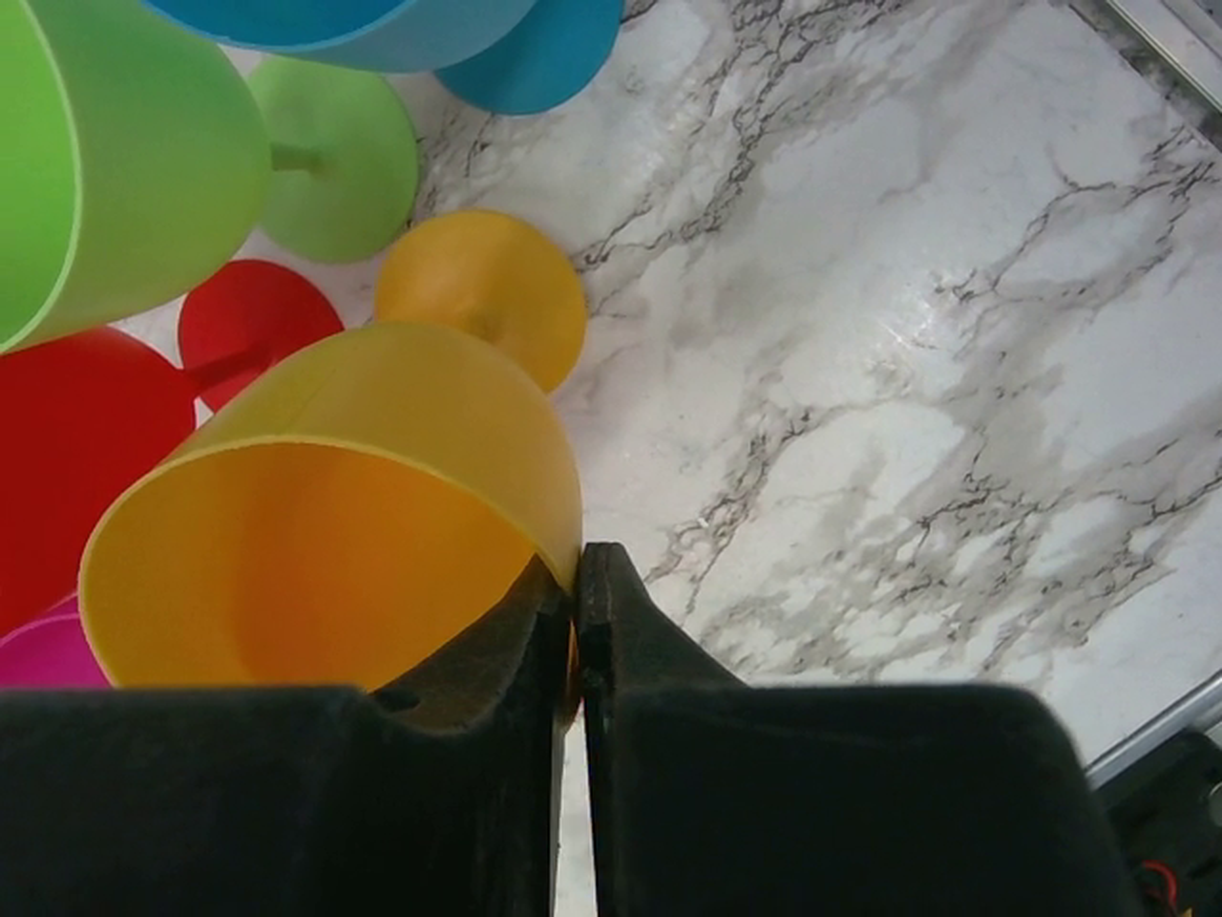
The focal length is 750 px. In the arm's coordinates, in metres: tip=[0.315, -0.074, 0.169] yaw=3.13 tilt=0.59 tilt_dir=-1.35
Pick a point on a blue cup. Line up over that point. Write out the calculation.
Blue cup: at (396, 37)
Spot straight below the gripper: (650, 390)
Offset right in the picture ≈ -0.029 m
Offset up in the picture ≈ 0.092 m
Picture right, in the arm's axes = (cos(yaw), sin(yaw)) = (cos(3.13), sin(3.13)) = (-1.000, 0.012)
Picture up, in the arm's axes = (-sin(yaw), cos(yaw)) = (-0.012, -1.000)
Move = offset right × picture right + offset up × picture up = -0.029 × (-1.000, 0.012) + 0.092 × (-0.012, -1.000) = (0.028, -0.092) m
Goal = tip + move = (0.315, -0.074) + (0.028, -0.092) = (0.343, -0.166) m
Length of the move = √(0.028² + (-0.092)²) = 0.096 m
Lined up before moving (within 0.02 m)? 0.096 ≥ 0.02, so no
